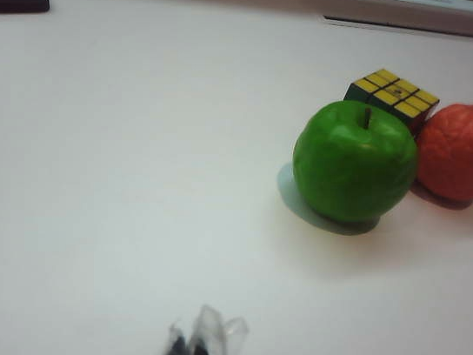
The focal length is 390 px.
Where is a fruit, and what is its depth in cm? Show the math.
Location: (457, 139)
Endpoints: (457, 103), (457, 200)
Size in the image = 200 − 103 = 97 px
Physical size ≈ 7.5 cm
Depth = focal length × physical size ÷ size in the image = 390 × 7.5 ÷ 97 = 30.2 cm
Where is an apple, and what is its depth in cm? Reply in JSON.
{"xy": [355, 157], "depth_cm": 23.6}
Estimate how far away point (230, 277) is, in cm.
23.3
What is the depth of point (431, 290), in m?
0.259
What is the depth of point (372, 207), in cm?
25.3
